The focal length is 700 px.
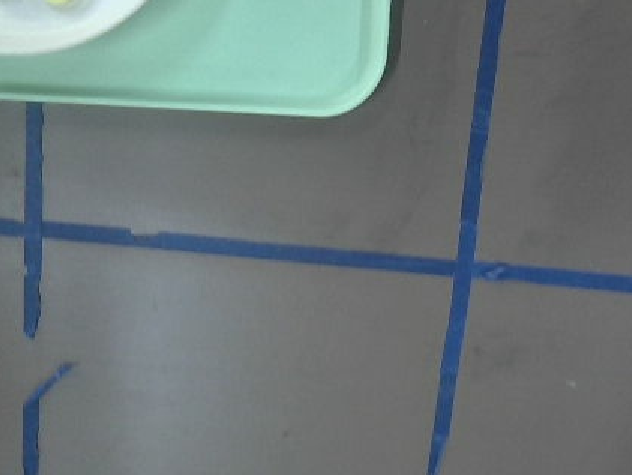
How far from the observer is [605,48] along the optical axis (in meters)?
0.365

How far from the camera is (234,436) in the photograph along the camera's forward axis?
41.1cm

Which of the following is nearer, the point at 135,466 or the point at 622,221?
the point at 622,221

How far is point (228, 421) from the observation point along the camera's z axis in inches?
16.15

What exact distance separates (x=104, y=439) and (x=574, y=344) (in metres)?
0.281

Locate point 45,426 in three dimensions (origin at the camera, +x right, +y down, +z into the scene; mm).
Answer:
(-159, 111, 416)

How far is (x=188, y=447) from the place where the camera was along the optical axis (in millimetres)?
414

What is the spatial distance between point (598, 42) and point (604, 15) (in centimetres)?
1.4

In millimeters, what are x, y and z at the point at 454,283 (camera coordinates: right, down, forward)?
(78, 26, 390)

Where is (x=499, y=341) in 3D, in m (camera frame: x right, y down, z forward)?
(0.105, 0.060, 0.394)

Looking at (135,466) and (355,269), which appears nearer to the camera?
(355,269)

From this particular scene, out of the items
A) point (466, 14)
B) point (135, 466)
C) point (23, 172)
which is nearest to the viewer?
point (466, 14)

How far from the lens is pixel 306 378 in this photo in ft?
1.323

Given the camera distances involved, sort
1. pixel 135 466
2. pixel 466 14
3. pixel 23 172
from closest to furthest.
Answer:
1. pixel 466 14
2. pixel 23 172
3. pixel 135 466

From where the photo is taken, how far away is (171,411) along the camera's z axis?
0.410 meters

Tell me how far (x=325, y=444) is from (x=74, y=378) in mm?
151

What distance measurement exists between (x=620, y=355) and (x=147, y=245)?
27.7 cm

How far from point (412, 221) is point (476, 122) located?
0.064 meters

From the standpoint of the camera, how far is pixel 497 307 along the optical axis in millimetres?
391

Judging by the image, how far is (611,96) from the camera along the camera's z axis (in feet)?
1.212

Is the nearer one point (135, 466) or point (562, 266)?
point (562, 266)

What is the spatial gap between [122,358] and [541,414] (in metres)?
0.246

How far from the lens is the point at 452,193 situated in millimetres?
382
